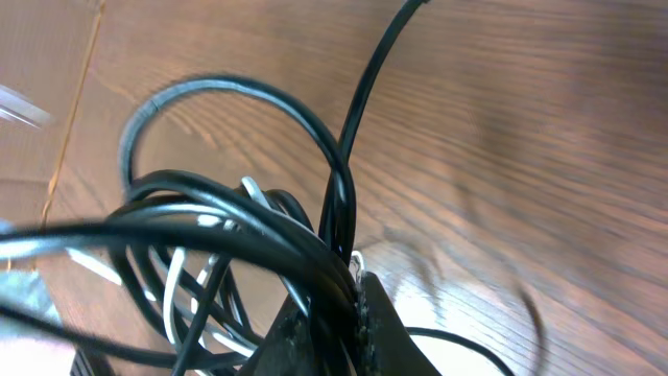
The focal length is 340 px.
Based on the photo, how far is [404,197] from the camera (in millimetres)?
264

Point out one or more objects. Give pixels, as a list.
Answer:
- black cable (261, 104)

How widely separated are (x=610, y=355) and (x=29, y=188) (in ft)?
3.148

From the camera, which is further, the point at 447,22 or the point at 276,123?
the point at 276,123

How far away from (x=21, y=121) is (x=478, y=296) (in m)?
0.864

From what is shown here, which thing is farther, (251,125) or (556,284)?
(251,125)

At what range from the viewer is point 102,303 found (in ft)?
1.797

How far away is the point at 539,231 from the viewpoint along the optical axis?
0.209 m

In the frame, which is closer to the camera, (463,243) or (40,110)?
(463,243)

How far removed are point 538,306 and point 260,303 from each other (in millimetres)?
245

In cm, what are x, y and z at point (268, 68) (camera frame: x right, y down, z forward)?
(-6.8, -12.9, 37.0)

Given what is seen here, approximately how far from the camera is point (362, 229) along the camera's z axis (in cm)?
28.2

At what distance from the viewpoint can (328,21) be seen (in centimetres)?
32.8

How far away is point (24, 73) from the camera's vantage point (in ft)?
2.120

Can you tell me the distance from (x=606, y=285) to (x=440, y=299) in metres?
0.096

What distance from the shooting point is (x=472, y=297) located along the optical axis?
0.748ft

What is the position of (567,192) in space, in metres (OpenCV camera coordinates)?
(0.143, 0.004, 0.203)

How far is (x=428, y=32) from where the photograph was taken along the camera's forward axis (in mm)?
266
